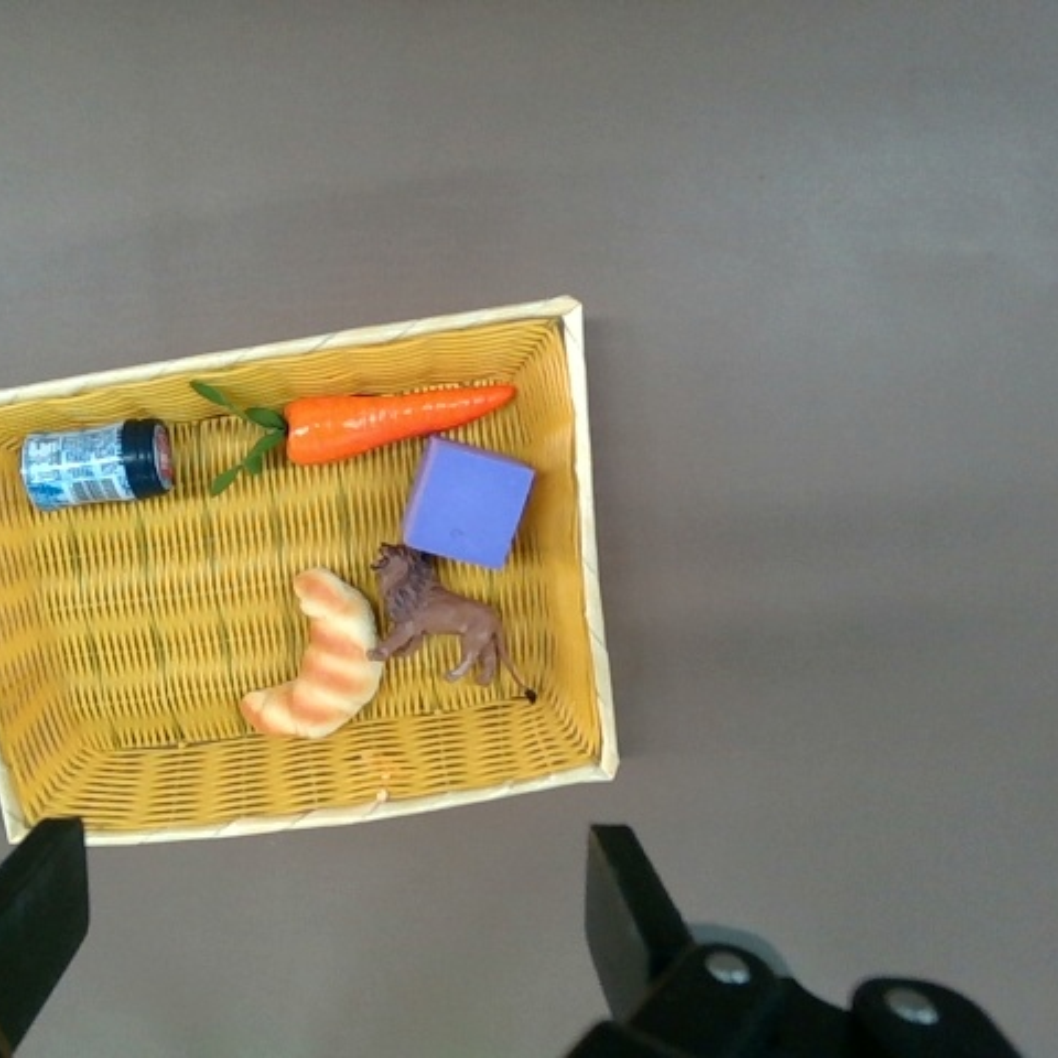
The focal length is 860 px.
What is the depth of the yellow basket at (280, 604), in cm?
52.2
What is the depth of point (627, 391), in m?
0.542
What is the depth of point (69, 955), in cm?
14.2
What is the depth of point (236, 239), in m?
0.523
